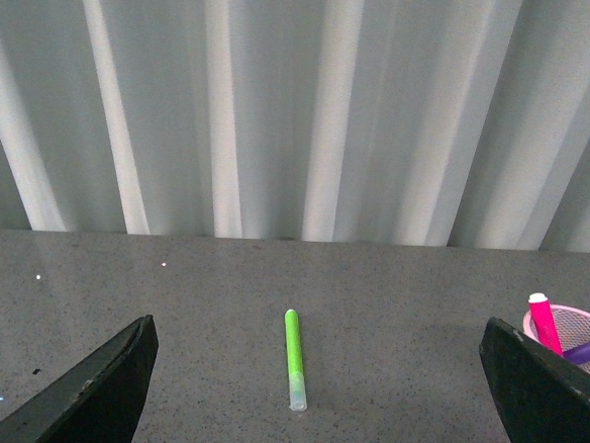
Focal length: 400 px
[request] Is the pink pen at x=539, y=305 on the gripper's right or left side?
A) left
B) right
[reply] B
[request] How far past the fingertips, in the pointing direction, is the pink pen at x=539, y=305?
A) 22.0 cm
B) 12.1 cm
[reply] A
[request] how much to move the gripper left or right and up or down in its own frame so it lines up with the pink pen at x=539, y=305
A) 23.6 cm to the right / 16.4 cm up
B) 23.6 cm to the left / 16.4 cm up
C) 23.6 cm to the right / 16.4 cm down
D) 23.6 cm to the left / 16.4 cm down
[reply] C
